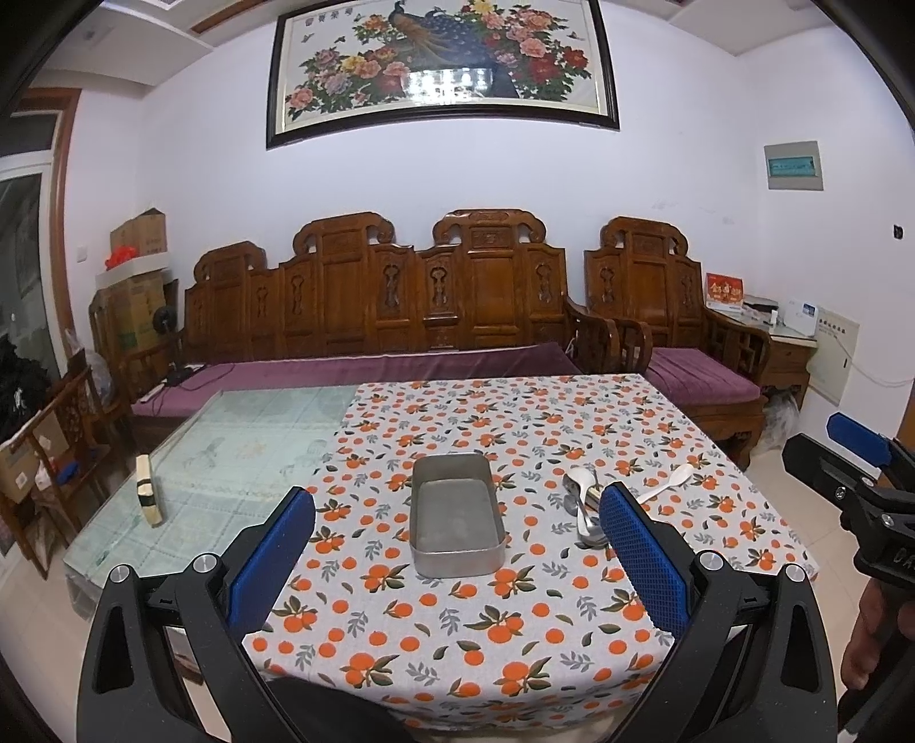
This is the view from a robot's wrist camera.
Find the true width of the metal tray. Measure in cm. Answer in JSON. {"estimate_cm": 13.6}
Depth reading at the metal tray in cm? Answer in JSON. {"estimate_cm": 50.9}
